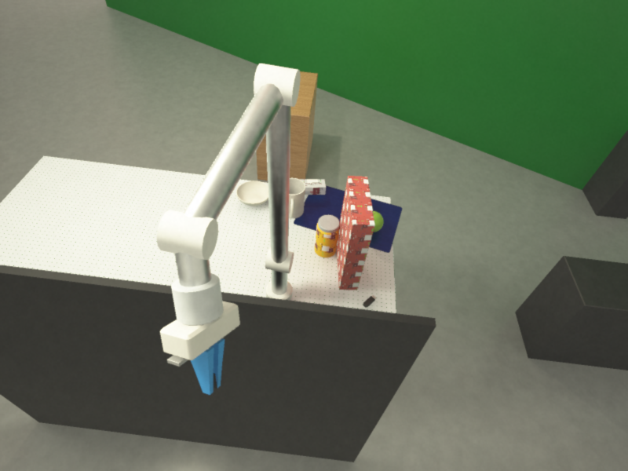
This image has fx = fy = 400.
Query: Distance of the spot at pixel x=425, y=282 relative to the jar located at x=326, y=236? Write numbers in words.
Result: one hundred thirty-six centimetres
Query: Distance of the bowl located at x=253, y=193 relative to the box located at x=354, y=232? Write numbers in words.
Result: fifty-eight centimetres
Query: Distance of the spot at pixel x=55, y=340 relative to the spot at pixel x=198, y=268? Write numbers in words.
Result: seventy-nine centimetres
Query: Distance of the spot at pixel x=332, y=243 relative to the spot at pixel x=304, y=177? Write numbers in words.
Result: one hundred sixty-six centimetres
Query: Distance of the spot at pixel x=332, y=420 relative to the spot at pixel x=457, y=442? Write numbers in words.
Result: eighty-one centimetres
